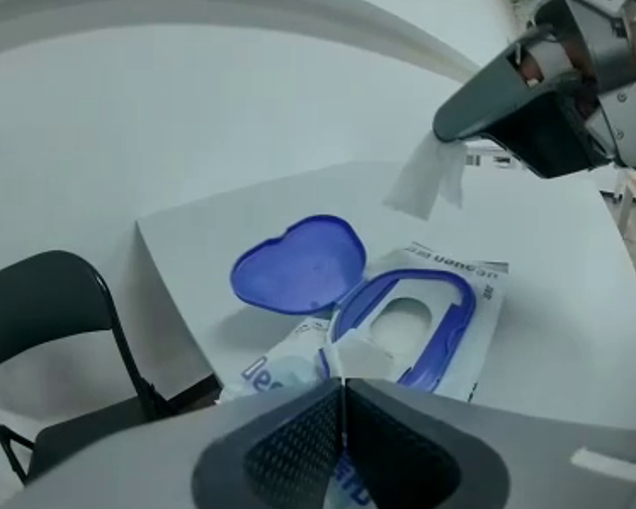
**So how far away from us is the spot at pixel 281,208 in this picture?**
52.6 centimetres

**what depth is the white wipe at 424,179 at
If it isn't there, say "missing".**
18.3 centimetres

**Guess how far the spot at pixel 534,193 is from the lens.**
42.4 centimetres

